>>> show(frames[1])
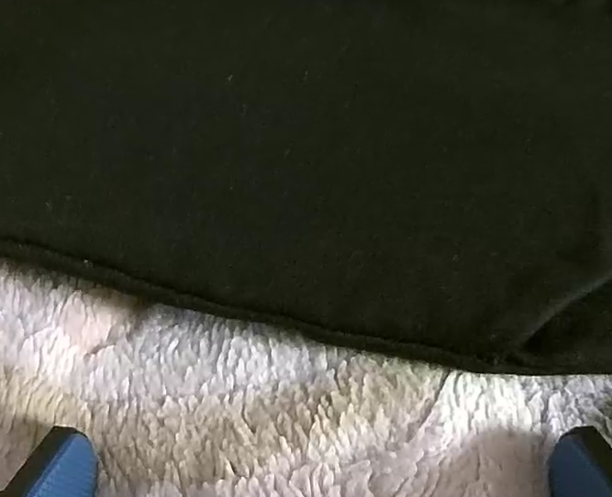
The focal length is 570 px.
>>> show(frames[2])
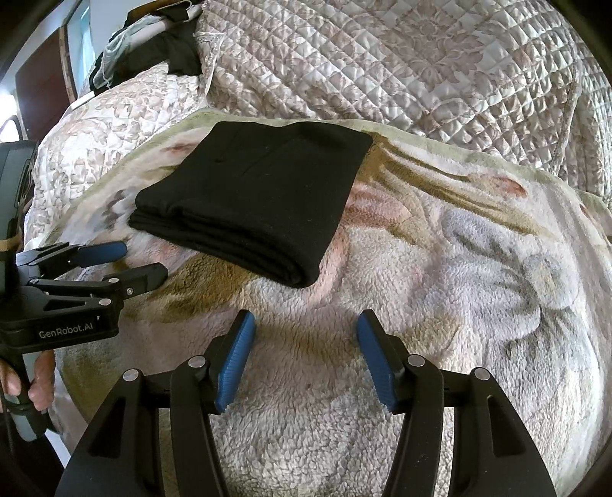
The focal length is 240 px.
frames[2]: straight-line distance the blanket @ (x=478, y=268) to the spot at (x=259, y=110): 485 mm
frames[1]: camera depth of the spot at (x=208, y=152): 150 mm
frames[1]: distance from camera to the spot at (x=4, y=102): 179 mm
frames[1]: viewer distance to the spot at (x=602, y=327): 109 mm
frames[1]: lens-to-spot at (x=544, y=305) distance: 113 mm
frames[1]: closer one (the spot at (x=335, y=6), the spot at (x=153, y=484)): the spot at (x=153, y=484)
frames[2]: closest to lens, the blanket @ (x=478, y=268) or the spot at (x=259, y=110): the blanket @ (x=478, y=268)
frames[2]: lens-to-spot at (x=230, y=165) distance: 193 mm
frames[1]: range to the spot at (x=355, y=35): 202 mm
